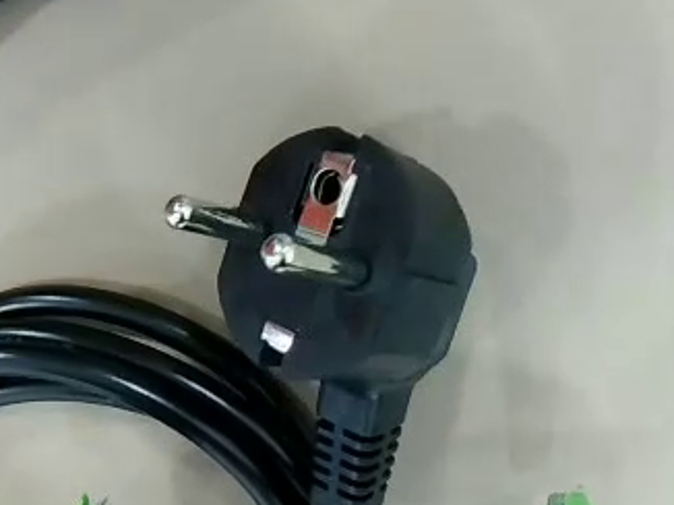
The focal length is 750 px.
Need the farther of the spot at pixel (85,344) and the round two-pin plug at pixel (348,257) from the camera. Tell me briefly.
The more distant is the spot at pixel (85,344).
Camera distance of the spot at pixel (191,114)? Tell me briefly.
It's roughly 13.3 cm from the lens.
Of the spot at pixel (222,38) and the spot at pixel (69,435), which sits deeper in the scene? Tell me briefly.
That's the spot at pixel (69,435).
What is the depth value of the spot at pixel (604,417)? Tell me briefly.
Close to 14.8 cm.
Need depth of the spot at pixel (13,112) from the camera. Tell me briefly.
The depth is 13.4 cm.
